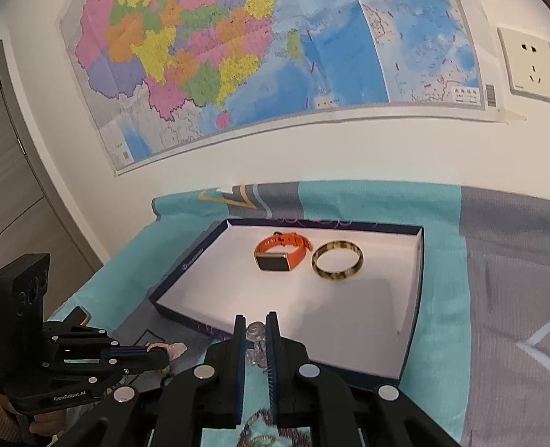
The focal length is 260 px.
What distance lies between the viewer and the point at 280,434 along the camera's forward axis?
0.147m

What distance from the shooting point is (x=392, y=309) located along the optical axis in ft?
0.722

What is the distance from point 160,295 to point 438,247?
358mm

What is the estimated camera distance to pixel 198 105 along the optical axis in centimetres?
43.2

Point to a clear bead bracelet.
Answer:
(256, 333)

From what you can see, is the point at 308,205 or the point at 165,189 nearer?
the point at 308,205

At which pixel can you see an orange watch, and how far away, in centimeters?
(279,254), 30.2 centimeters

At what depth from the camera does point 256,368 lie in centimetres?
20.7

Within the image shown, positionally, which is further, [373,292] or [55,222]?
[55,222]

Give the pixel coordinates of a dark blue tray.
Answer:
(413, 300)

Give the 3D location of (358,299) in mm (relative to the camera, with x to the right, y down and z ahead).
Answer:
(86, 74, 242)

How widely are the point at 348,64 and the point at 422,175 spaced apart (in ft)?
0.588

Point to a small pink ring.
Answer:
(166,346)

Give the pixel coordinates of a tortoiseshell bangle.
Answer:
(337, 260)

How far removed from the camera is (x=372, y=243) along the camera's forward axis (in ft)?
0.984

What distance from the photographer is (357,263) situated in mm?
273

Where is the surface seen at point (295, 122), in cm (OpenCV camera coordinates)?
(3.3, -15.5, 37.2)

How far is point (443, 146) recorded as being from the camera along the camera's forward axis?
280mm

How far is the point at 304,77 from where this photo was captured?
0.323 metres

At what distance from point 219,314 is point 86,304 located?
12.31 inches

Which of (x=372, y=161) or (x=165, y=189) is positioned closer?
(x=372, y=161)

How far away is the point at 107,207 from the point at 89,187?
140 millimetres
